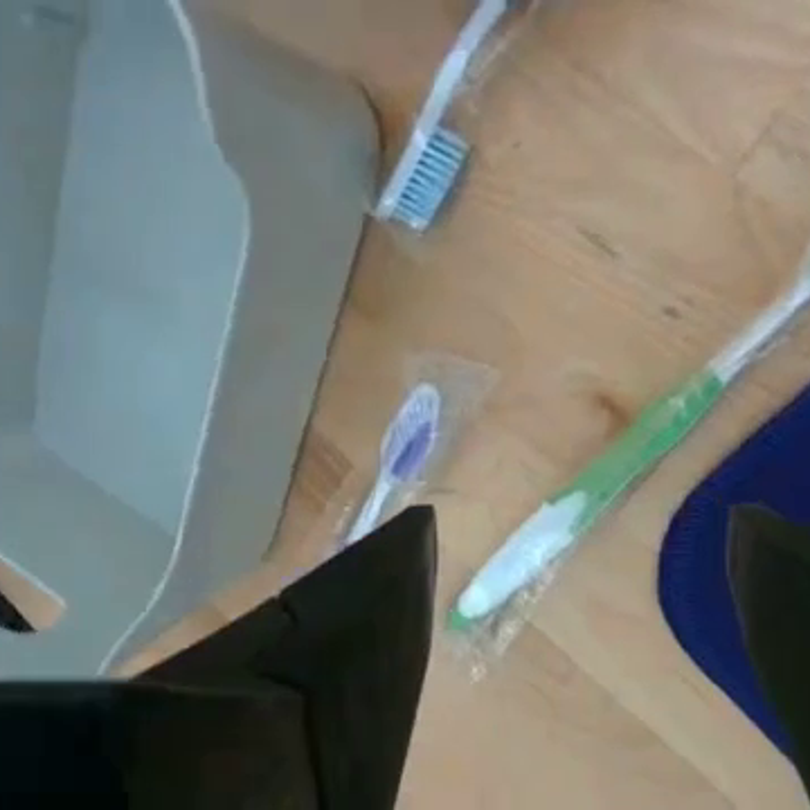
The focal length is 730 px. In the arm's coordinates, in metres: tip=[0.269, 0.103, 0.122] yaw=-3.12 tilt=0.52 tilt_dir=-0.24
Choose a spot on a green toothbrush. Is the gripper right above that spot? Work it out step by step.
Green toothbrush: at (687, 417)
Going straight down, the gripper lands at: (738, 399)
Offset right in the picture ≈ -0.012 m
Offset up in the picture ≈ -0.006 m
Picture right, in the arm's axes = (cos(yaw), sin(yaw)) = (cos(-3.12), sin(-3.12)) = (-1.000, -0.022)
Picture up, in the arm's axes = (-sin(yaw), cos(yaw)) = (0.022, -1.000)
Move = offset right × picture right + offset up × picture up = -0.012 × (-1.000, -0.022) + (-0.006) × (0.022, -1.000) = (0.012, 0.006) m
Target = tip + move = (0.269, 0.103) + (0.012, 0.006) = (0.281, 0.109) m
Length of the move = √(0.012² + 0.006²) = 0.013 m
Lined up (within 0.02 m)? 0.013 < 0.02, so yes
